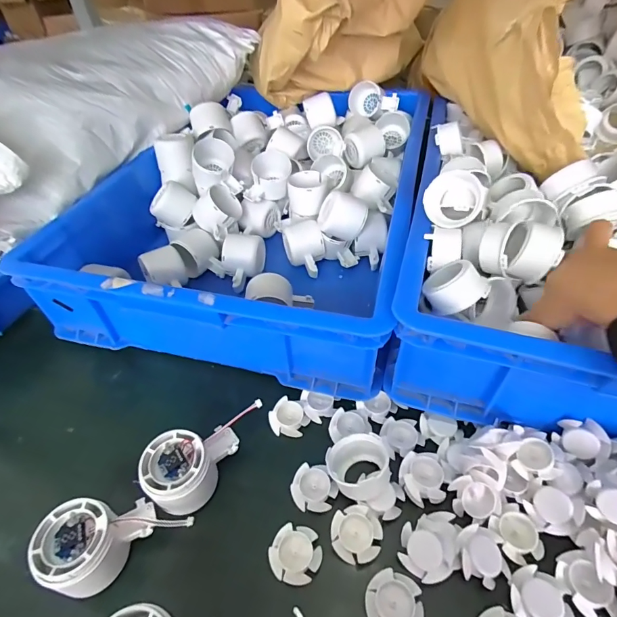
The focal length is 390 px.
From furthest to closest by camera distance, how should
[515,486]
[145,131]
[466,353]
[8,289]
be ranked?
[145,131]
[8,289]
[515,486]
[466,353]

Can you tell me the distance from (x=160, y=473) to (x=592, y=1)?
84.4cm

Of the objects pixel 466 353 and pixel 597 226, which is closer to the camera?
pixel 466 353

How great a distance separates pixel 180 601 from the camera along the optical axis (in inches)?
11.86

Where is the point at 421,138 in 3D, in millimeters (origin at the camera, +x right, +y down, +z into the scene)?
(167, -254, 584)

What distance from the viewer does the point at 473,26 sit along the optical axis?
52.1 centimetres

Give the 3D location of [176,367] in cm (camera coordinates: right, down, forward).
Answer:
(-15.8, 7.0, 46.5)

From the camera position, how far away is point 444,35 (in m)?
0.61

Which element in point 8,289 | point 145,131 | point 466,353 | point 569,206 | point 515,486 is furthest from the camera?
point 145,131

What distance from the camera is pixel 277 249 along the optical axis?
584 millimetres

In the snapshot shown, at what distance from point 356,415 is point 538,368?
17.0 cm

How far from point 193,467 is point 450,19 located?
71.4 centimetres

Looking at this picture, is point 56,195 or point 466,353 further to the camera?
point 56,195

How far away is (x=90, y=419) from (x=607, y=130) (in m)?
0.74

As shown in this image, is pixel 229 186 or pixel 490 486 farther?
pixel 229 186

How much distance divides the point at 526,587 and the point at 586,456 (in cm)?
11.9

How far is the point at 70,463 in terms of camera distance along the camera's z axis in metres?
0.39

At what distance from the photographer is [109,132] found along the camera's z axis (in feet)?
1.78

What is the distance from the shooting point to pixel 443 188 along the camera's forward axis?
413mm

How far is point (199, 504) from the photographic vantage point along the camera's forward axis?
1.144 feet

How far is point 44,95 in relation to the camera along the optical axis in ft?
1.69

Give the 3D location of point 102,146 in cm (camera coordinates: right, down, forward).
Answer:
(-28.6, -22.5, 53.7)

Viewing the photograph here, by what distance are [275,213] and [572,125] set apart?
384mm
